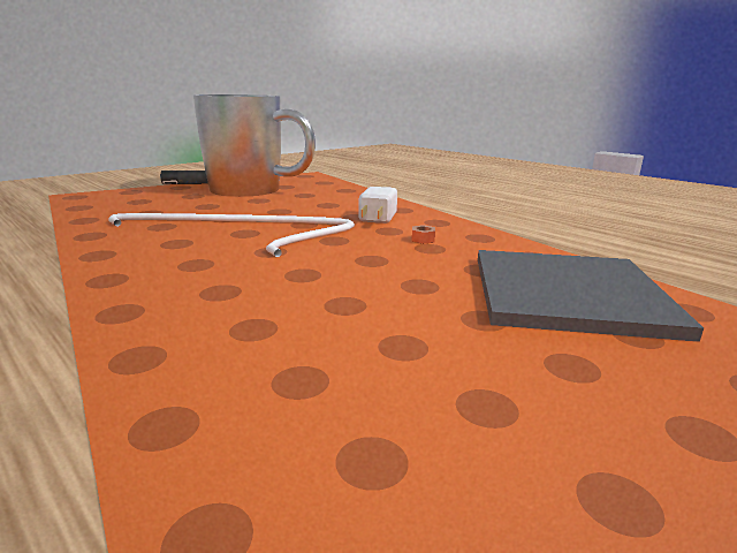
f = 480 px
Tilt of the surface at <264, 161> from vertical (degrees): 5
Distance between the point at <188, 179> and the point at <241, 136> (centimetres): 10
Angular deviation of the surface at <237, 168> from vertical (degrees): 5
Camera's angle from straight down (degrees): 68
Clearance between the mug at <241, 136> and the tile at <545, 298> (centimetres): 22
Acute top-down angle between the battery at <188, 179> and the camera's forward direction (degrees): 81
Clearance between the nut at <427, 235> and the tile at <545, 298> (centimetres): 4
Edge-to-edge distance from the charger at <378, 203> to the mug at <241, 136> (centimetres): 8
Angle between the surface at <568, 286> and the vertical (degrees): 90
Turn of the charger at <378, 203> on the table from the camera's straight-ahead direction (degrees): 12
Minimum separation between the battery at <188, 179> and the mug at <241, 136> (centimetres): 1
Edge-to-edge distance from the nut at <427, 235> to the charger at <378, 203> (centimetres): 3
